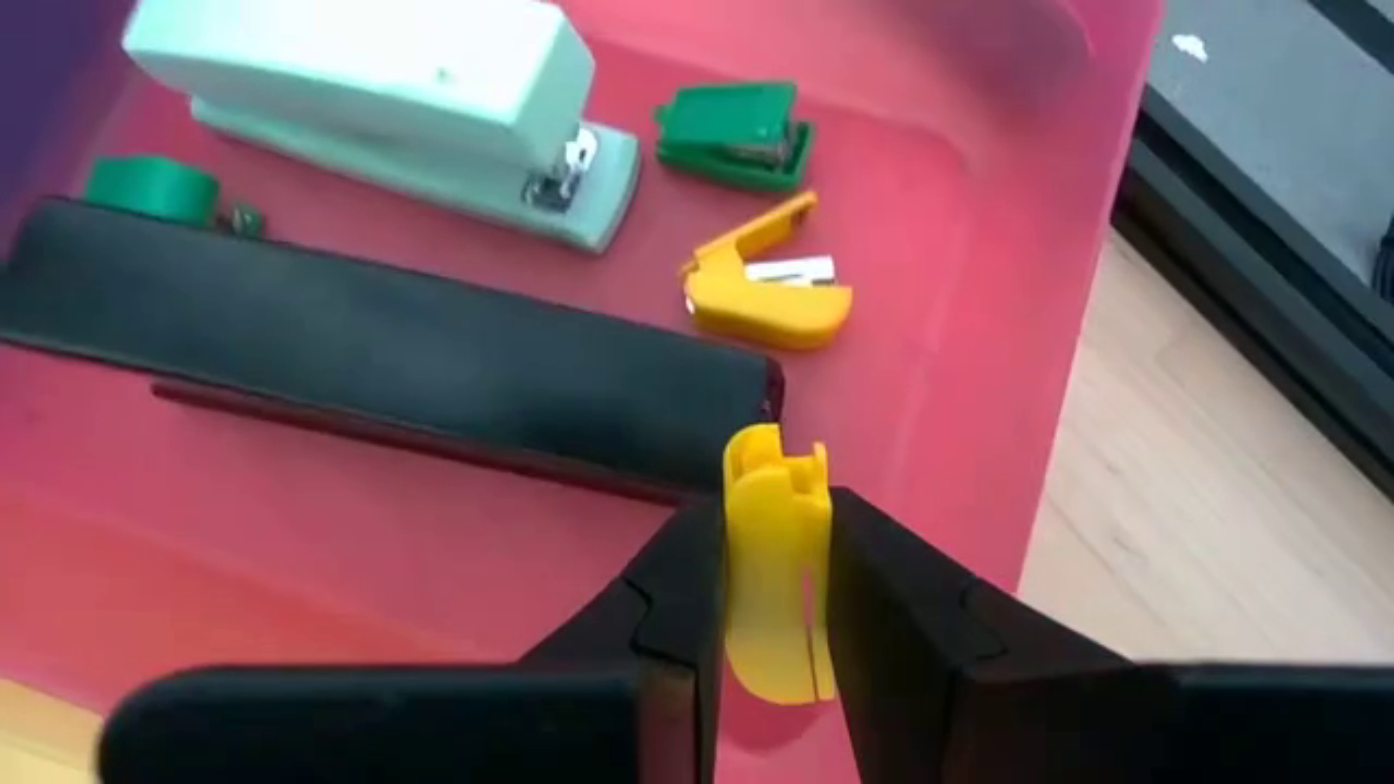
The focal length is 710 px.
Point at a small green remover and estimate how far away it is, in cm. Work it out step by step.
Location: (732, 131)
Opposite edges: (658, 138), (811, 138)
Apparent size = 811 - 658 = 153 px
Actual size ≈ 3.9 cm
Depth = focal length · actual size / apparent size = 710 · 3.9 / 153 = 18.1 cm
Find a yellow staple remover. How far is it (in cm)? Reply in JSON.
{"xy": [776, 560], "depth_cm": 9.3}
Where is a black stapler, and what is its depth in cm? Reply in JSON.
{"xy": [393, 327], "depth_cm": 13.0}
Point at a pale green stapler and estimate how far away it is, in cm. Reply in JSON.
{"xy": [393, 92], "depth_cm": 13.9}
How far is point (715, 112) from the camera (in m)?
0.173
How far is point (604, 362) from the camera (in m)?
0.132
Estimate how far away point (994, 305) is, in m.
0.177
